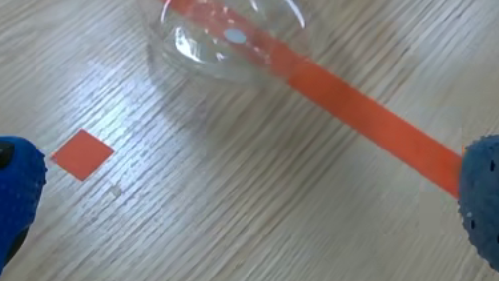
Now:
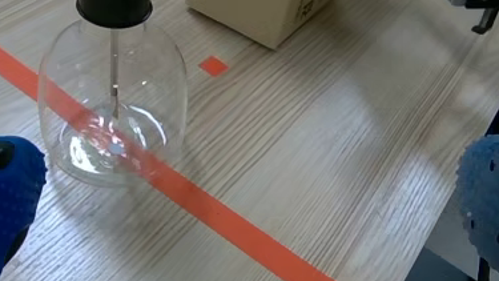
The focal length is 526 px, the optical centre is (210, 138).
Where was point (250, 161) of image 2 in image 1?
[421, 53]
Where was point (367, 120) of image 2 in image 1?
out of view
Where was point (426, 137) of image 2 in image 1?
out of view
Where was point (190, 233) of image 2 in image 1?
[350, 153]
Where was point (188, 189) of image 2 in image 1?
[339, 91]
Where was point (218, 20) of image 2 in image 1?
out of view
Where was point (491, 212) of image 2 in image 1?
on the gripper
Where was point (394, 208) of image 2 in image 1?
out of view
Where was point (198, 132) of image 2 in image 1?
[345, 13]
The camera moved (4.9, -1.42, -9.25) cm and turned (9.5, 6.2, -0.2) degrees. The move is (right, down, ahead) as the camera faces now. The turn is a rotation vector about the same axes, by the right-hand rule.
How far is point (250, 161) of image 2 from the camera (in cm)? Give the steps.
In image 1: (421, 53)
Lens distortion: small
Without the rotation = (421, 53) rotated by (-9.5, -6.2, 0.2) degrees = (355, 143)
Shift in x = 355 - 250 = 105 px
Pixels from centre = 355 - 210 = 145 px
Depth = (focal length × move right - pixels from centre × move ahead) / shift = (526 × 4.9 - 145 × (-9.25)) / 105 = (2577.4 - (-1341.25)) / 105 = 3918.65 / 105 = 37.3 cm
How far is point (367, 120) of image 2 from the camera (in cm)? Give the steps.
In image 1: out of view, so can't triangulate
Depth by eye ≈ 40.8 cm
